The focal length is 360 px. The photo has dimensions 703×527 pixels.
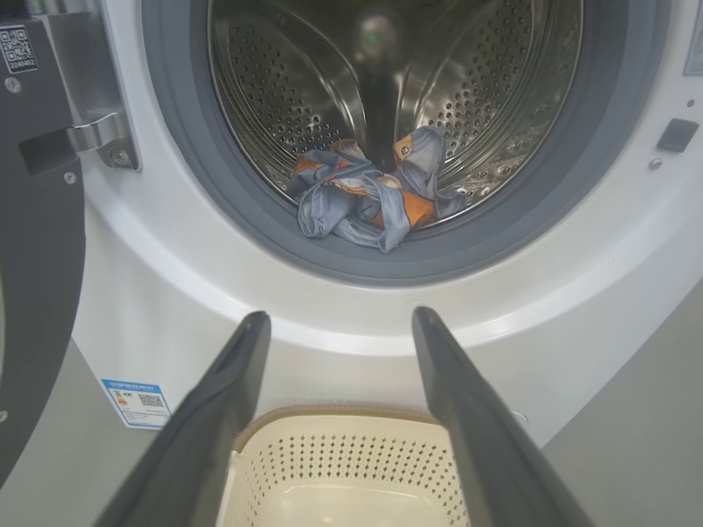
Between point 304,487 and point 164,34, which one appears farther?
point 304,487

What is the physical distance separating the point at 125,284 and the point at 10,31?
0.21 m

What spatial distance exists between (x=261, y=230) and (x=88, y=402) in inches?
16.57

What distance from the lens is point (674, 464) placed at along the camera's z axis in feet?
1.75

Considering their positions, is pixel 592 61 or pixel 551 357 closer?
pixel 592 61

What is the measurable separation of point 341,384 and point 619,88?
0.36 m

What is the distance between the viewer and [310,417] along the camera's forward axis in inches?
15.93

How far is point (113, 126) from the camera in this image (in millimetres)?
227

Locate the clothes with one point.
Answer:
(367, 197)

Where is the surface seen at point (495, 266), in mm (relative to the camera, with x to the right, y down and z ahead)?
(130, 2, 328)

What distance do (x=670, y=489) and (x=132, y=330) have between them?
73.3 cm

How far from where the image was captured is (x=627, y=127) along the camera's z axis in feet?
0.82

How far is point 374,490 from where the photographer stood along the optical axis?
1.533 ft

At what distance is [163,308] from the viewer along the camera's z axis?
326 mm

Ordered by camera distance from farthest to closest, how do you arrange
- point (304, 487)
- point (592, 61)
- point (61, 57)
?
point (304, 487) > point (592, 61) > point (61, 57)

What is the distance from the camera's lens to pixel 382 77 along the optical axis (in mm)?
522

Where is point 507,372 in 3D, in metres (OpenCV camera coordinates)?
(0.169, 0.118, 0.393)

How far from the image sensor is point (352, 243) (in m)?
0.35
